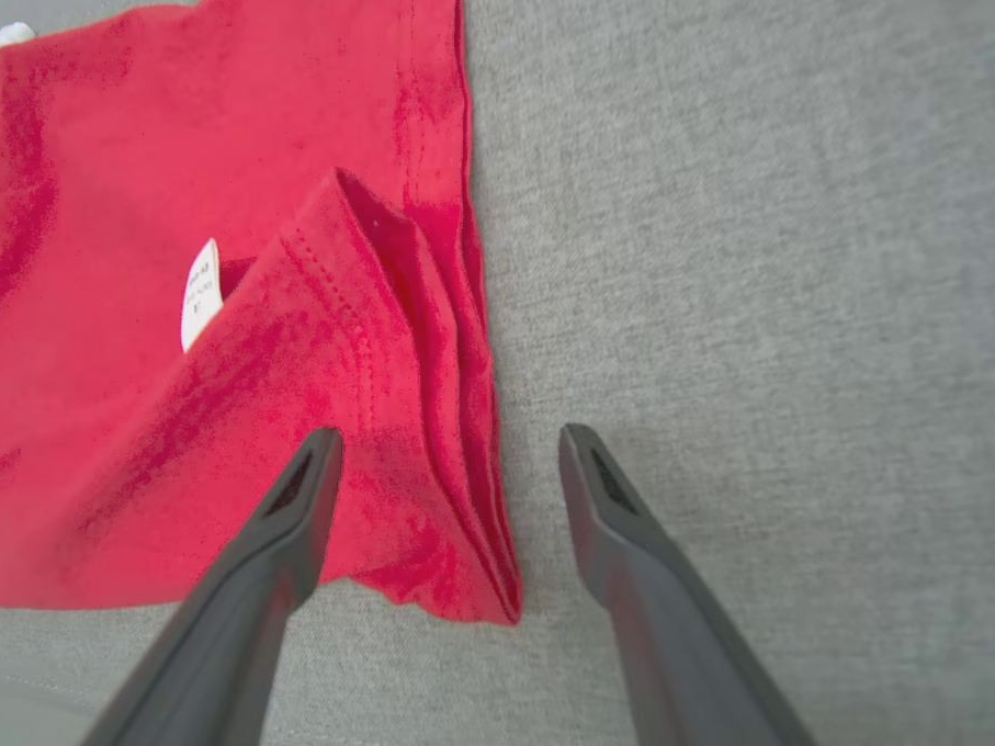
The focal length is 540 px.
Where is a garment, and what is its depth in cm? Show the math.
Position in the image: (196, 166)
Opposite edges: (172, 599), (186, 8)
Apparent span = √((186 − 172)² + (599 − 8)²) = 591 px
True span ≈ 19.3 cm
Depth = focal length × true span ÷ apparent span = 540 × 19.3 ÷ 591 = 17.6 cm
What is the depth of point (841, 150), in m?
0.095
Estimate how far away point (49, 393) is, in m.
0.200
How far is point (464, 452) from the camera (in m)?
0.119
